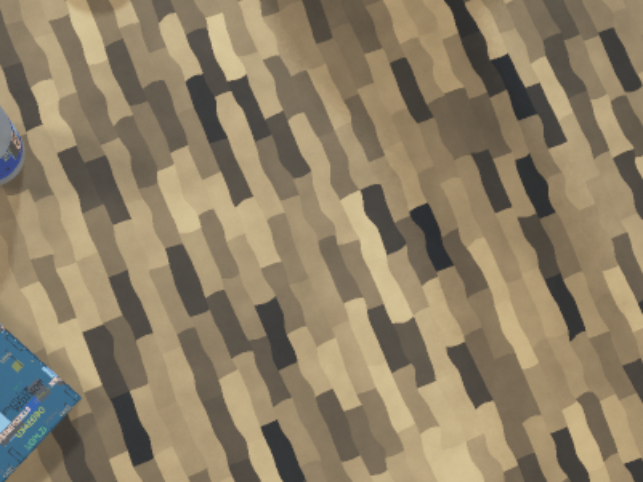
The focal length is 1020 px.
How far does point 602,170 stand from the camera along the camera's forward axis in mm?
790

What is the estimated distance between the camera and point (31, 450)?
0.702m

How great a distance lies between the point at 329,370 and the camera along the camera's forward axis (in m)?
0.740

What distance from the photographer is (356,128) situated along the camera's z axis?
2.517ft

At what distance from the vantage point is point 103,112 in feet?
2.435

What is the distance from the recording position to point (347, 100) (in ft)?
2.524

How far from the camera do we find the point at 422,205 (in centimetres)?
76.6

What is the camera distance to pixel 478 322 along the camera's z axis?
76.0cm

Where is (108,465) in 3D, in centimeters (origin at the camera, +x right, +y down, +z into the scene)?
(-14.9, 15.7, 70.9)

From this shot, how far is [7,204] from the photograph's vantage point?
72.3 centimetres
